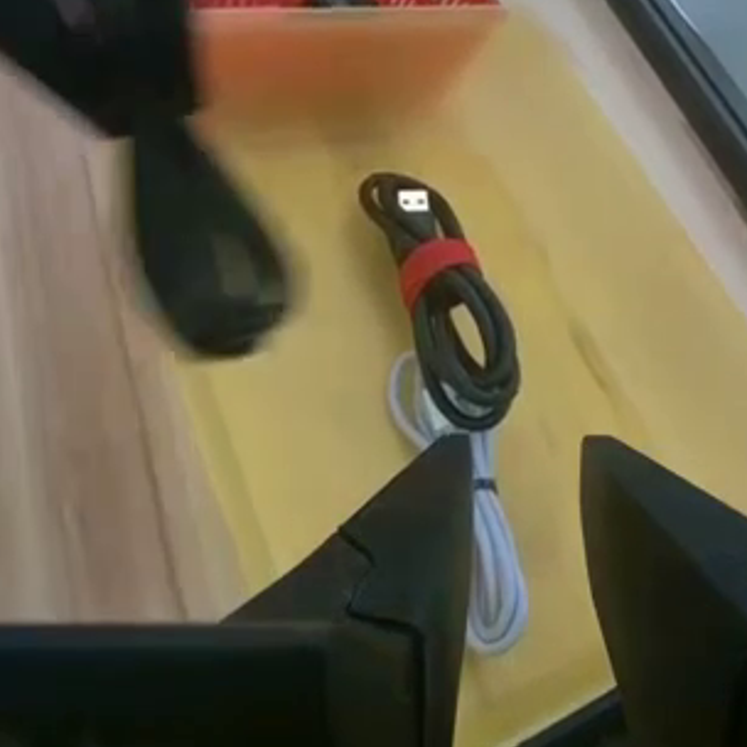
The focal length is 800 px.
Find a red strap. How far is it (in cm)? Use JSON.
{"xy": [436, 256], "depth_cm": 29.1}
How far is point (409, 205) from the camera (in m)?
0.315
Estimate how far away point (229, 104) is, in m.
0.322
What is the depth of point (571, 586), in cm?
28.1
